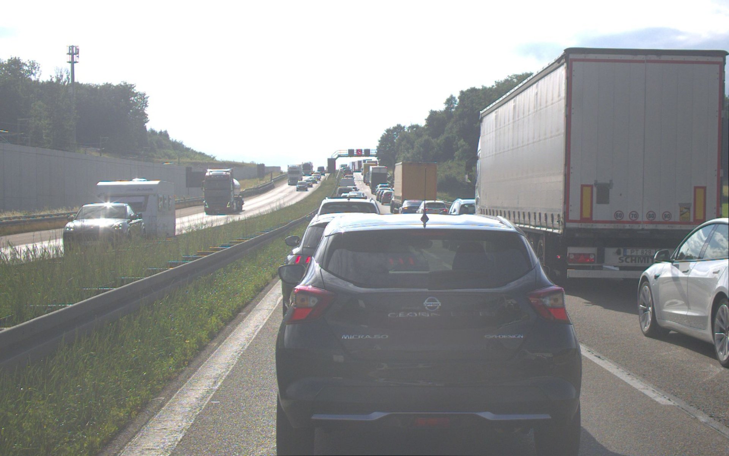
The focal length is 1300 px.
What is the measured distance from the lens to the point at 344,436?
24.8 feet

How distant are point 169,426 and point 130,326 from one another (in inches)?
123

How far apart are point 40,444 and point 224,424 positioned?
2.13m

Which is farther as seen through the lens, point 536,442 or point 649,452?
point 649,452

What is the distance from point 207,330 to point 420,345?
756cm

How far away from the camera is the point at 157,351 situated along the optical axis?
1134 centimetres

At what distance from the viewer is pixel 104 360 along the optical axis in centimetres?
976

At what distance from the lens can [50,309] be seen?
9.51 meters

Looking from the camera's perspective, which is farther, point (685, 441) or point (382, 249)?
point (685, 441)

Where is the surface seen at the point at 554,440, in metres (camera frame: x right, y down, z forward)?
(1.07, 1.21, 7.28)

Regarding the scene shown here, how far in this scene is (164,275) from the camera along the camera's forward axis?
1531 cm

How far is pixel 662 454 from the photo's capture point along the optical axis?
8017 millimetres

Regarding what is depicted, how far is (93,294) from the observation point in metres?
11.1

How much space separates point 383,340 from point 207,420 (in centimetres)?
264

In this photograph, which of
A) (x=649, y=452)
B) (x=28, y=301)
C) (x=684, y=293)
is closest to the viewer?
(x=649, y=452)

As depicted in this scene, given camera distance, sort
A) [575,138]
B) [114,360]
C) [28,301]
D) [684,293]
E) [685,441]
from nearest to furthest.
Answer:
[685,441]
[114,360]
[28,301]
[684,293]
[575,138]

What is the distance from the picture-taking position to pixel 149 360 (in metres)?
10.6

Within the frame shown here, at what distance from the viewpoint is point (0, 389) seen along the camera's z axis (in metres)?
7.85

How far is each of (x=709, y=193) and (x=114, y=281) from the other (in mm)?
11776

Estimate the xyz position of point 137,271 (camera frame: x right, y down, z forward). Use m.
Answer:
(-2.59, 0.55, 14.99)

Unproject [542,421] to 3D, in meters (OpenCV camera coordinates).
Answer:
(0.99, 1.08, 7.11)

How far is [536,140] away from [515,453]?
1860 cm
